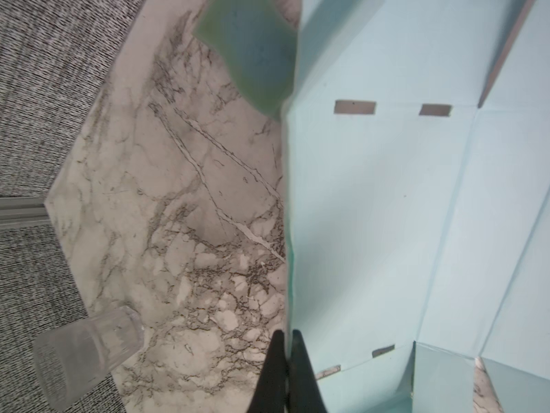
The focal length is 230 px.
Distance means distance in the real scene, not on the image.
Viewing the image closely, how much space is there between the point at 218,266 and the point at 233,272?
21mm

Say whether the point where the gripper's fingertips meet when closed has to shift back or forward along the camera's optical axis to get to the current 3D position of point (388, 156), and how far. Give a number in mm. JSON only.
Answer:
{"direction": "forward", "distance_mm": 20}

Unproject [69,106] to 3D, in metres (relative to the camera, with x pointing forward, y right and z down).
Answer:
(0.370, -0.312, -0.141)

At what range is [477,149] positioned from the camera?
12.2 cm

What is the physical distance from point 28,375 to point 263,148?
50.7 centimetres

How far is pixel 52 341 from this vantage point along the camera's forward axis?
26.9cm

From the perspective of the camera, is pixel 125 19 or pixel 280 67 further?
pixel 125 19

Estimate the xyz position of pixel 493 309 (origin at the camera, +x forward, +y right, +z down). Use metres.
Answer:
(0.136, 0.136, 0.060)

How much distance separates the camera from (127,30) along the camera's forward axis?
31.1cm

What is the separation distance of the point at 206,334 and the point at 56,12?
0.390 m

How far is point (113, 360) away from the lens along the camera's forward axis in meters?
0.297

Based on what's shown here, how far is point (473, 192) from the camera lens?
0.129 metres

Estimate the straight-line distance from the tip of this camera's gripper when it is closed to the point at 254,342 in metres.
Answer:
0.168

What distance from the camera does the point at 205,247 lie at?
26.2 cm

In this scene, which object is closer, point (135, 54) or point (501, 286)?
point (501, 286)

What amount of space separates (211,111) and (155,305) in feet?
0.812

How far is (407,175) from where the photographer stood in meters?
0.120

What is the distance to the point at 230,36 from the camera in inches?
7.34

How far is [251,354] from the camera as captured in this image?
242 mm

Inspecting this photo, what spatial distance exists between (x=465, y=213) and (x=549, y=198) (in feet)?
0.121

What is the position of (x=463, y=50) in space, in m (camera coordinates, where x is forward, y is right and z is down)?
(0.101, 0.084, -0.065)

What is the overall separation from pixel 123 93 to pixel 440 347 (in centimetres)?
41.5

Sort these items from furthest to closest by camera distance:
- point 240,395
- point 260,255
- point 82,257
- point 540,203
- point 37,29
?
1. point 82,257
2. point 37,29
3. point 240,395
4. point 260,255
5. point 540,203

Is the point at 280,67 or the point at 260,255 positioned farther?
the point at 260,255

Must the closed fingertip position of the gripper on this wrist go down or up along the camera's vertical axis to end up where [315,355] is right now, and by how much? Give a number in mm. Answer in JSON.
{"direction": "down", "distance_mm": 29}

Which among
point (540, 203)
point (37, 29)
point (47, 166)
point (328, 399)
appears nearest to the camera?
point (540, 203)

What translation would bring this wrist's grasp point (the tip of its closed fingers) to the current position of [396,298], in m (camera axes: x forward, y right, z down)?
(0.050, 0.074, 0.002)
